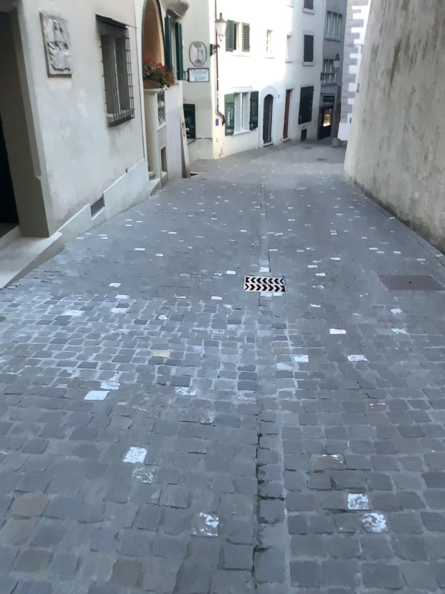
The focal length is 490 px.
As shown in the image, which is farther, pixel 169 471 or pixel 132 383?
pixel 132 383

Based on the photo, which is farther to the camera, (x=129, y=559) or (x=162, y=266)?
(x=162, y=266)

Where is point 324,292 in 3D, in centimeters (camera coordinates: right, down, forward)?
(86, 2, 412)

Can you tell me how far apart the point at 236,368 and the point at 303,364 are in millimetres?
399

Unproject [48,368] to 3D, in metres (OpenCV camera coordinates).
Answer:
(-0.95, 0.43, 2.69)

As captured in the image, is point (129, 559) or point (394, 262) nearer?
point (129, 559)

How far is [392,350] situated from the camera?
3018 mm

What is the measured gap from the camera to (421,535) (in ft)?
5.35

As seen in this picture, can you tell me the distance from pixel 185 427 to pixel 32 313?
5.97 feet

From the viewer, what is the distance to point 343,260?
4965mm

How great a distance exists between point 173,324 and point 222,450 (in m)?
1.43

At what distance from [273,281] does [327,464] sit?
8.40ft

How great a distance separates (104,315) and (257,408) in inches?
61.0

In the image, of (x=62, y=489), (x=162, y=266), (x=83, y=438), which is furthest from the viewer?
(x=162, y=266)

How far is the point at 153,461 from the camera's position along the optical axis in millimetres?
1979

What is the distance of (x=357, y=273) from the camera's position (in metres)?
4.57

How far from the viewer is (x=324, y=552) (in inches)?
61.9

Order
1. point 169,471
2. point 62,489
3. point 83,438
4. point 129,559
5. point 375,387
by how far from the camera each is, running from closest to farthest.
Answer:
point 129,559
point 62,489
point 169,471
point 83,438
point 375,387

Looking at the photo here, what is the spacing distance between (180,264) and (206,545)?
3.47 m

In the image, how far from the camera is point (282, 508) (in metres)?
1.77

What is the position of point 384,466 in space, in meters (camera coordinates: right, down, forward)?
(0.65, 0.70, 1.96)

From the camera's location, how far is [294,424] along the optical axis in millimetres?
2283

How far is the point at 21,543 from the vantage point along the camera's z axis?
1566mm
